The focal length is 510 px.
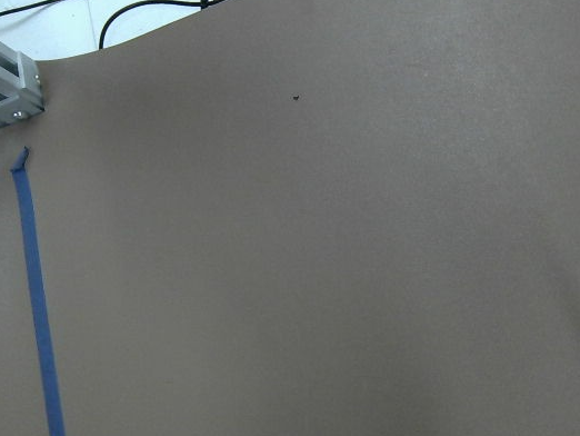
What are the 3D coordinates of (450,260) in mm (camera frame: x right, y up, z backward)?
(81, -22, -259)

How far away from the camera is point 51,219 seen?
12.71 inches

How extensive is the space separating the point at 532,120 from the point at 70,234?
27.2cm

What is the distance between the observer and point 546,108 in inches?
10.35

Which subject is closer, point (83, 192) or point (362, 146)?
point (362, 146)

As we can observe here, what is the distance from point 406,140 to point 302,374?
0.445 ft

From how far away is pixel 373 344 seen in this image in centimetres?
25.9

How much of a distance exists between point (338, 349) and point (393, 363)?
2.9cm

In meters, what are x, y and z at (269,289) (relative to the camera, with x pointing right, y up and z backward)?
(-0.011, -0.039, -0.279)

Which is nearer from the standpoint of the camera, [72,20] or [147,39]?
[147,39]

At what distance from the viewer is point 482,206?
261mm

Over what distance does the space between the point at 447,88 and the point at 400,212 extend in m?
0.073

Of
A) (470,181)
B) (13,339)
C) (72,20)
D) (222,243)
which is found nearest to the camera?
(470,181)

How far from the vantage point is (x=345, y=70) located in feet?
0.967

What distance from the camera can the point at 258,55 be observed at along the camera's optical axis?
0.310m

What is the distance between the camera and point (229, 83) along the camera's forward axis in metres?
0.311

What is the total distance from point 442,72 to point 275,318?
161 mm

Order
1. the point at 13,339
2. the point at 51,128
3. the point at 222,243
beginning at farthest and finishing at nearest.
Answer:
1. the point at 51,128
2. the point at 13,339
3. the point at 222,243

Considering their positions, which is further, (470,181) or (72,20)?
(72,20)

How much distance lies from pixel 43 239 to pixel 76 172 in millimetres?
46

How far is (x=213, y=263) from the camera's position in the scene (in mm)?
290

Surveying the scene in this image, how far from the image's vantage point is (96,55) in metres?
0.337

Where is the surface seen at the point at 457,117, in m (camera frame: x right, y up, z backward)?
(0.089, 0.053, -0.273)
